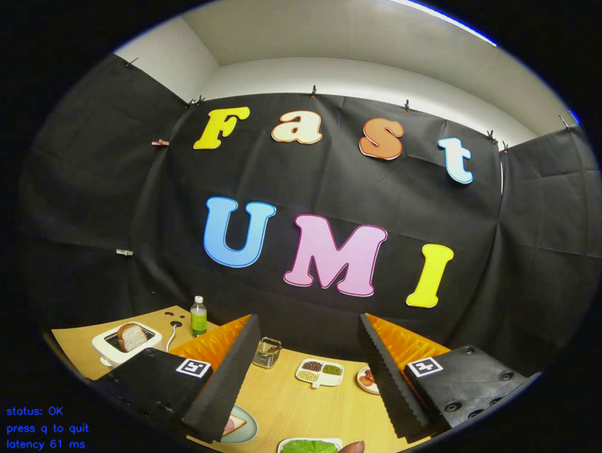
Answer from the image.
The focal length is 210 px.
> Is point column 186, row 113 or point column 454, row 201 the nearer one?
Point column 454, row 201
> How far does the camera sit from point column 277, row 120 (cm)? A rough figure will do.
86 cm
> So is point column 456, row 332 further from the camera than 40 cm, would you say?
Yes
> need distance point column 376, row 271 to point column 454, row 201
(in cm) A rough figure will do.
46 cm
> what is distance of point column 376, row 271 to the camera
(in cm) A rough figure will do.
69 cm
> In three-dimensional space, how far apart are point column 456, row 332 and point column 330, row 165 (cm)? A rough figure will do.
101 cm
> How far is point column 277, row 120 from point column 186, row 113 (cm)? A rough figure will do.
74 cm
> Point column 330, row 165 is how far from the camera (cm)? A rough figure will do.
78 cm
